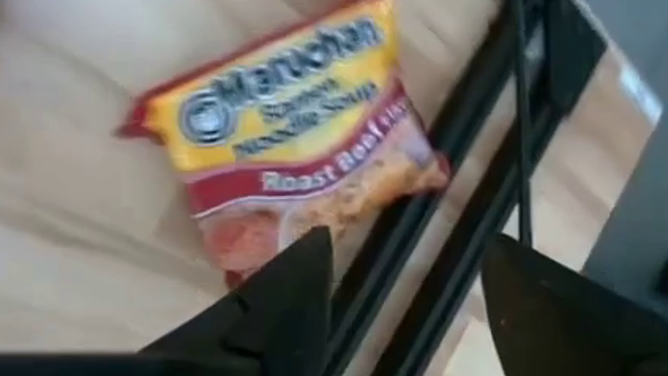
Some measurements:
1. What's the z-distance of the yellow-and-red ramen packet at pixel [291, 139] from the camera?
roughly 9.0 in
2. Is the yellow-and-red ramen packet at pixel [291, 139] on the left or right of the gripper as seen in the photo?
left
